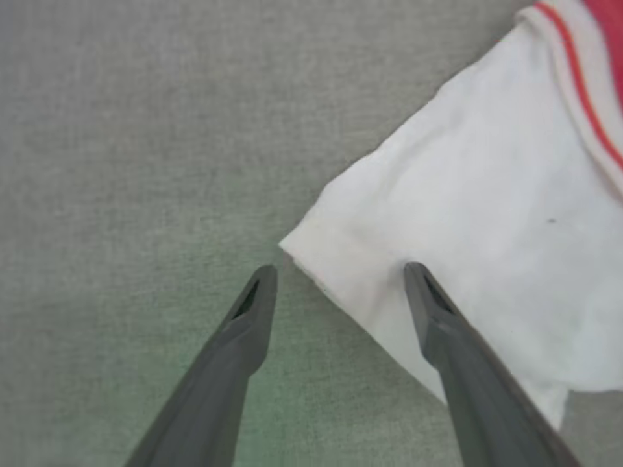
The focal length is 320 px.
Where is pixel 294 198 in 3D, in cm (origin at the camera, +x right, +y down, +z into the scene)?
(-0.6, -1.3, 11.9)

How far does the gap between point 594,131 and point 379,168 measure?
0.274 ft

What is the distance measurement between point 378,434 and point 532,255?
84mm

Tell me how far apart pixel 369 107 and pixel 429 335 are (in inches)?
3.38

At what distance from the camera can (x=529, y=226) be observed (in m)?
0.108

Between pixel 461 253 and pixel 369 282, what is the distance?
0.034 m

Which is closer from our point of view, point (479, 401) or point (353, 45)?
point (479, 401)

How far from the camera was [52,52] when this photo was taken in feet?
0.456

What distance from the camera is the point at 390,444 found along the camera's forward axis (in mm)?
111

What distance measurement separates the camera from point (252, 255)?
11.8 cm

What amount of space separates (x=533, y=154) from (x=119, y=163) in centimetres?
15.6

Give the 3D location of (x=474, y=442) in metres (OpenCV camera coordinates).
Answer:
(0.031, 0.040, 0.059)

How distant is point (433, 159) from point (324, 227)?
0.046 meters

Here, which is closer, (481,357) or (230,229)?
(481,357)

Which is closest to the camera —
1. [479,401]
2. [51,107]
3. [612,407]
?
[479,401]

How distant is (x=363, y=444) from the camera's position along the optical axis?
11.2cm

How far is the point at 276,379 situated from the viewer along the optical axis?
11.4cm

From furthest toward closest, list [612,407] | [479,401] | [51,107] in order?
1. [51,107]
2. [612,407]
3. [479,401]

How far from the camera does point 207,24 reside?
0.133 m

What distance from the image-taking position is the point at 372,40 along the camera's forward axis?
0.408 ft

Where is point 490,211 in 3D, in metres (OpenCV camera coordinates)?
(0.064, -0.008, 0.109)

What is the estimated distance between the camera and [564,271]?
0.106m

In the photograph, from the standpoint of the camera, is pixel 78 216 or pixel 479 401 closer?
pixel 479 401
